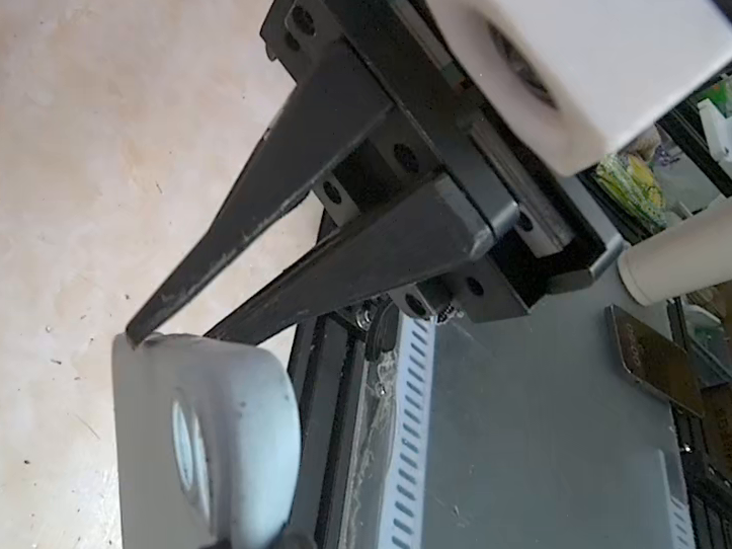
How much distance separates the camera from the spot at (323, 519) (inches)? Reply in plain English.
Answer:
In this image, the depth of the spot at (323, 519) is roughly 17.5 inches.
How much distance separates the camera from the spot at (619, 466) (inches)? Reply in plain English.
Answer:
In this image, the depth of the spot at (619, 466) is roughly 28.6 inches.
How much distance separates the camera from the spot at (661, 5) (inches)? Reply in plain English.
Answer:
In this image, the depth of the spot at (661, 5) is roughly 3.4 inches.
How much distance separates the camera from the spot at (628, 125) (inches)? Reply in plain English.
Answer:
In this image, the depth of the spot at (628, 125) is roughly 3.6 inches.
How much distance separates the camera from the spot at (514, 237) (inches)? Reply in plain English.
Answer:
In this image, the depth of the spot at (514, 237) is roughly 7.3 inches.
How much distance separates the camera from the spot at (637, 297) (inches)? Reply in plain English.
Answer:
In this image, the depth of the spot at (637, 297) is roughly 35.8 inches.
